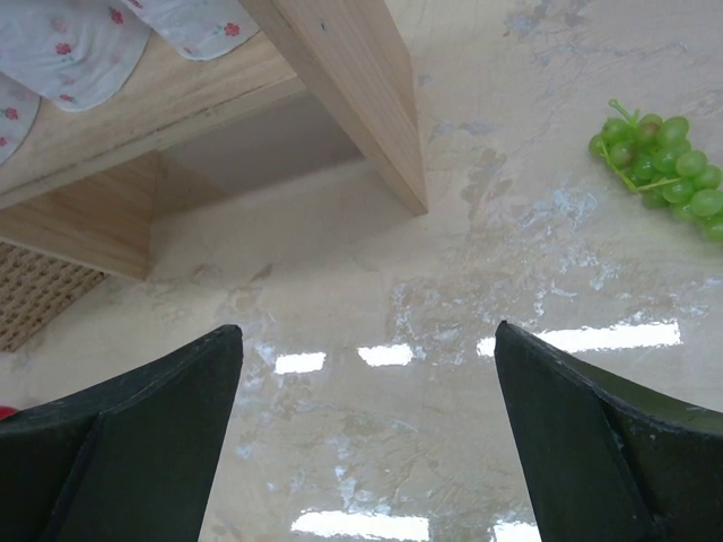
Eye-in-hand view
### How do the surface at (616, 312) and the surface at (462, 212) compare, which is closer to the camera? Answer in a sentence.
Of the surface at (462, 212) and the surface at (616, 312), the one nearer the lens is the surface at (616, 312).

### How far is the surface at (589, 47) to the surface at (530, 51)? Answer in a sentence.
The distance separating the surface at (589, 47) and the surface at (530, 51) is roughly 0.054m.

### Can you measure the surface at (594, 268) to the surface at (278, 392)? Answer in a sentence.
The distance of the surface at (594, 268) from the surface at (278, 392) is about 0.318m.

### What depth would a depth sensor at the camera report for the surface at (278, 392)? Answer in a sentence.
The camera is separated from the surface at (278, 392) by 0.453m.

